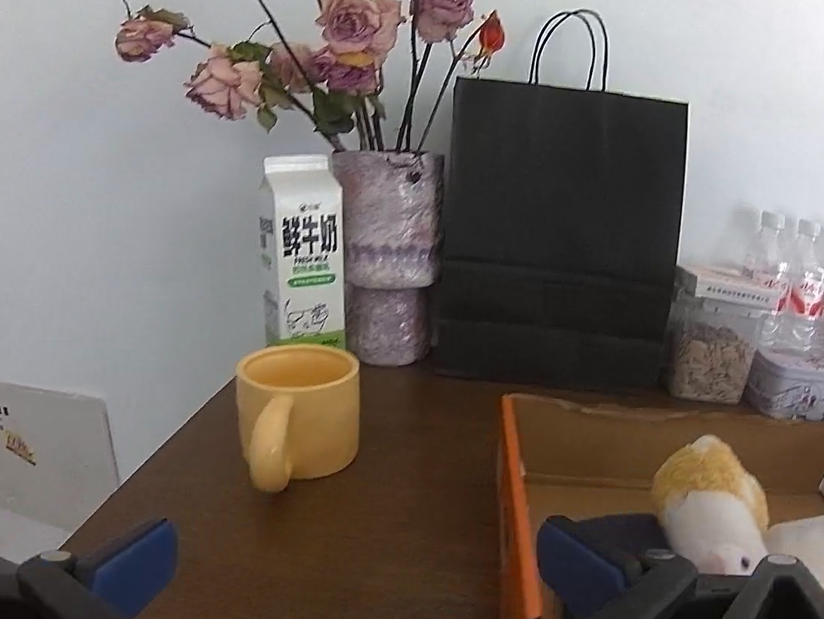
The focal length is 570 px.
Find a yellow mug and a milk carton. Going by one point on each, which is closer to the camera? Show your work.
Yellow mug: at (295, 393), depth: about 39.4 cm
Milk carton: at (300, 213), depth: about 54.3 cm
Comparison: 39.4 < 54.3
Answer: yellow mug
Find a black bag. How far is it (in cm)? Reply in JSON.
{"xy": [565, 189], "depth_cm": 53.4}
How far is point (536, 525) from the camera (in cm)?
36.8
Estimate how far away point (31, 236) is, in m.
0.822
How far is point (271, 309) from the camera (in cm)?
59.7
